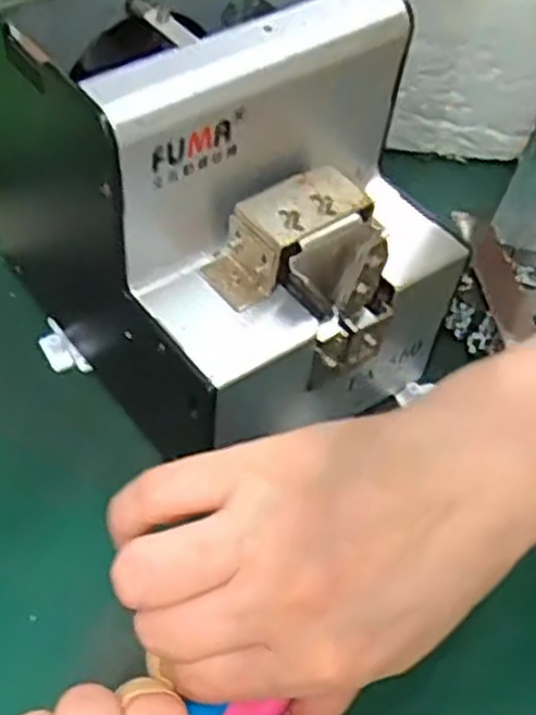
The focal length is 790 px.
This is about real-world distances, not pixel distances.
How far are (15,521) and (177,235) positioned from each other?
13.2cm

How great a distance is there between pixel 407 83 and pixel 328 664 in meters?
0.348

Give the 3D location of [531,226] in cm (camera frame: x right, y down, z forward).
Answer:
(14.2, -6.7, 46.9)

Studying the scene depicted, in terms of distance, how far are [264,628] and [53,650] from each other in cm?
11.4

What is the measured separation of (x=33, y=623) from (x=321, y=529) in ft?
0.456

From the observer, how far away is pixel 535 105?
0.469 m

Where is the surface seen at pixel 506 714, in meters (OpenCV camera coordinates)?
(0.087, 0.132, 0.283)

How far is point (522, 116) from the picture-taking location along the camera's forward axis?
473 mm

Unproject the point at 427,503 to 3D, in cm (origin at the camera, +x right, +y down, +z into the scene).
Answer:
(4.4, 4.2, 22.2)

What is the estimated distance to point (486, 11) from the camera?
431 mm

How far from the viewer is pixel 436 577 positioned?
0.222 meters

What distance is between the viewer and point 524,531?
9.11 inches

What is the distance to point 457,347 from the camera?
397 millimetres

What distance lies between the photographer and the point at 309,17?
28.8 cm

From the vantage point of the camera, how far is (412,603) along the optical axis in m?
0.216

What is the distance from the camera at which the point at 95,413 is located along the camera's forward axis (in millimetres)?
348
